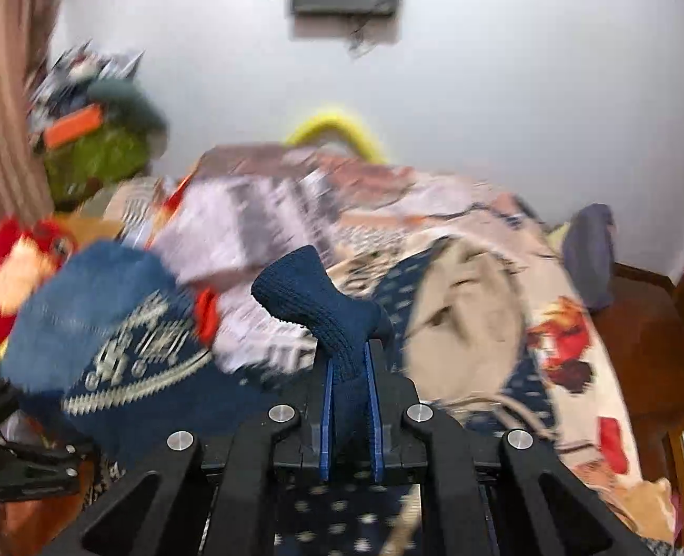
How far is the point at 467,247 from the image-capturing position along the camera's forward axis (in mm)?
405

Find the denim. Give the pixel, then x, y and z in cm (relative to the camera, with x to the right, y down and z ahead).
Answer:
(89, 301), at (-30.3, 3.1, 30.3)

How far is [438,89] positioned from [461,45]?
210 millimetres

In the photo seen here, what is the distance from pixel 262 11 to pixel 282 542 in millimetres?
1502

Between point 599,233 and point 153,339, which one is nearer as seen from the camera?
point 153,339

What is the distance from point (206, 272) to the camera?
0.449 metres

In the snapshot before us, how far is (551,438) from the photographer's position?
9.10 inches

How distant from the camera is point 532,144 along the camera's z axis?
3.545 feet

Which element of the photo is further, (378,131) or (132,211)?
(378,131)

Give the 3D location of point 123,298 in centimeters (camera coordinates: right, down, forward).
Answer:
(-24.4, 2.5, 30.3)

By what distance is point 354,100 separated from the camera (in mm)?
1147

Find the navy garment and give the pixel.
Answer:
(322, 301)

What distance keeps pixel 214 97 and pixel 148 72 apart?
1.438 ft

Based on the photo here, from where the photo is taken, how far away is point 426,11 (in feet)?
2.812

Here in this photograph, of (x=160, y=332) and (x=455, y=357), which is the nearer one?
(x=160, y=332)

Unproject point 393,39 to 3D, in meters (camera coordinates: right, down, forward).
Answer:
(0.190, -0.881, 0.959)

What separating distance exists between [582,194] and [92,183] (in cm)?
202.4

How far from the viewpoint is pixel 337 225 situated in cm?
54.6

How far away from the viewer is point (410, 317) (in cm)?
33.9
